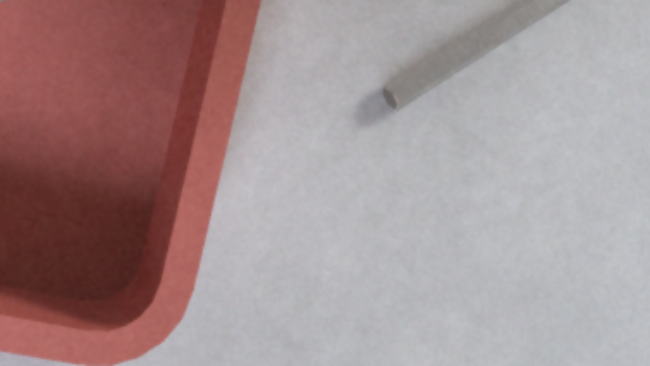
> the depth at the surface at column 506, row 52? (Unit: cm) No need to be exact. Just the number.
22
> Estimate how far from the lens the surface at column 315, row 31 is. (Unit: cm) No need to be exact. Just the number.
20
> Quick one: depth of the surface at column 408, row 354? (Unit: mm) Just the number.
212
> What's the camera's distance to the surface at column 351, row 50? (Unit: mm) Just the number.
206
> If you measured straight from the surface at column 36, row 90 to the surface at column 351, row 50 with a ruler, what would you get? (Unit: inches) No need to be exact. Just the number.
3
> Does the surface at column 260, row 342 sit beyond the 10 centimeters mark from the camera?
yep
